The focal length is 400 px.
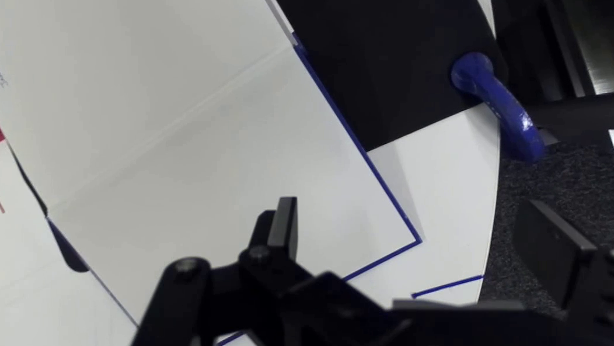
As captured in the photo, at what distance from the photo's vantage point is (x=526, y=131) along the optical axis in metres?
0.262

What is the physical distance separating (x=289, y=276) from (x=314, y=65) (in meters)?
0.239

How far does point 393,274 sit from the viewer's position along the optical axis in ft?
1.059

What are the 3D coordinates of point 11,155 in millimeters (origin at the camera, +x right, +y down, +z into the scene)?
(-292, -18, 411)

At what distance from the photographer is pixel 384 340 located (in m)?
0.077

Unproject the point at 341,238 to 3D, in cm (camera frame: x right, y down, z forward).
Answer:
(2.8, 5.2, 31.9)

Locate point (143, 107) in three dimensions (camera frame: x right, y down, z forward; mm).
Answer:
(-128, -52, 321)

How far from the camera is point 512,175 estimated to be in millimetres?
959

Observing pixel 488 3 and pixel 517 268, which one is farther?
pixel 517 268

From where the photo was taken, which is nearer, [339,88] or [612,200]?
[339,88]

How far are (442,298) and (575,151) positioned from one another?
32.08 inches

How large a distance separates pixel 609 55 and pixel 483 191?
1.728 ft

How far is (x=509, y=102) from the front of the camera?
10.37 inches

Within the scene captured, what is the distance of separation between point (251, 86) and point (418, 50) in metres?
0.128

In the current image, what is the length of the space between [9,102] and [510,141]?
41.2 centimetres

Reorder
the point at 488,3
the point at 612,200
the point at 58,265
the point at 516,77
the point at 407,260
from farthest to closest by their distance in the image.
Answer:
the point at 612,200 > the point at 516,77 > the point at 58,265 > the point at 407,260 > the point at 488,3

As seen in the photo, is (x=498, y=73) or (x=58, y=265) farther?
(x=58, y=265)

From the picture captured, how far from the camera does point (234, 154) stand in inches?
12.39

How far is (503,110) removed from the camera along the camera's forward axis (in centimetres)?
26.7

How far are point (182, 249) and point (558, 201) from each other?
3.052ft

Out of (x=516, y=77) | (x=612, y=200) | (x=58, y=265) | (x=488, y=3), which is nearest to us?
(x=488, y=3)

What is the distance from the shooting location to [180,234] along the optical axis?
0.340 metres

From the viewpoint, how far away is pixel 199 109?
311mm
